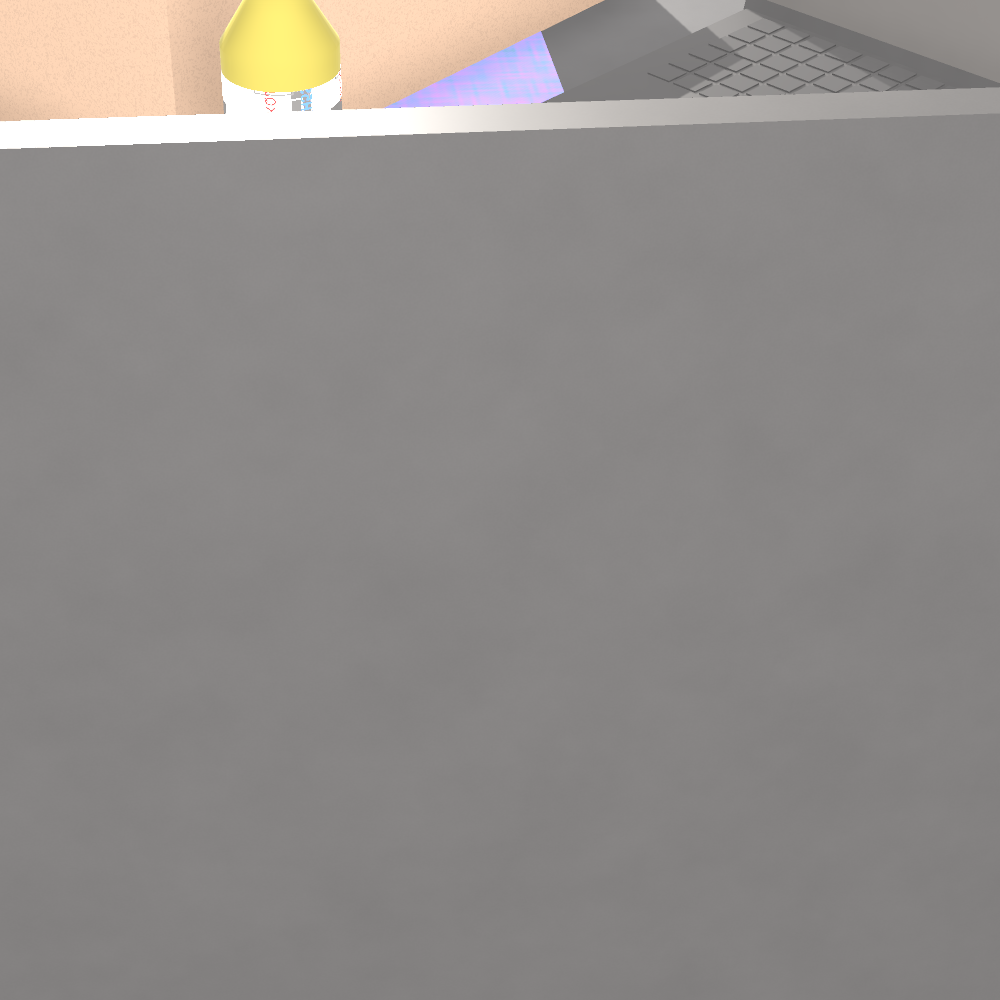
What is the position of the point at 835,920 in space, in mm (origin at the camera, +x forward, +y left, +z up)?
(909, -157, -197)

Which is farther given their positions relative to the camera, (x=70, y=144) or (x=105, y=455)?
(x=105, y=455)

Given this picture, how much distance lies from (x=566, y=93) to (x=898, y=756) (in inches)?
17.60

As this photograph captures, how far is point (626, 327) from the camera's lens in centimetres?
69.5

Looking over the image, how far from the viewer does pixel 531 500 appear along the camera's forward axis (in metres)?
0.737

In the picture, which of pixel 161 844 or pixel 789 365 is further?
pixel 161 844

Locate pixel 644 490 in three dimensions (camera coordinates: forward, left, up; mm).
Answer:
(741, -55, 4)

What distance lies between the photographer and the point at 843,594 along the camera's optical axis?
785 millimetres

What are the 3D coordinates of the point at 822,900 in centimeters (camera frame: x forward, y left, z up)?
(89.9, -14.9, -18.5)

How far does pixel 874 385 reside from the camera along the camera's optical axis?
2.376ft

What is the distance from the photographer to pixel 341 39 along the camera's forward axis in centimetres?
105.5

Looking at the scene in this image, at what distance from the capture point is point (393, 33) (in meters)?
1.088

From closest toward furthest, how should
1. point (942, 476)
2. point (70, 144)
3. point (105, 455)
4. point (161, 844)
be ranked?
point (70, 144), point (105, 455), point (942, 476), point (161, 844)

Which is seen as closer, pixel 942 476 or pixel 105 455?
pixel 105 455

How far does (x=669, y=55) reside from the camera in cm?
114.4

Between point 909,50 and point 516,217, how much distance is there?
552 millimetres

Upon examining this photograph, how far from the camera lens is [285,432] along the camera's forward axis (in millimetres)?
705

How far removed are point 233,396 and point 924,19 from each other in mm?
601

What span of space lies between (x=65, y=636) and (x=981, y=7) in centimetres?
65.3

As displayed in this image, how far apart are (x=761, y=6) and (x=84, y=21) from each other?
0.428m

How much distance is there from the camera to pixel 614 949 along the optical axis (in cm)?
90.2

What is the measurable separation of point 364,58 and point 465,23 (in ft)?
0.286

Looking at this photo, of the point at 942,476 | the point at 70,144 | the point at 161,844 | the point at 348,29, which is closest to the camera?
the point at 70,144
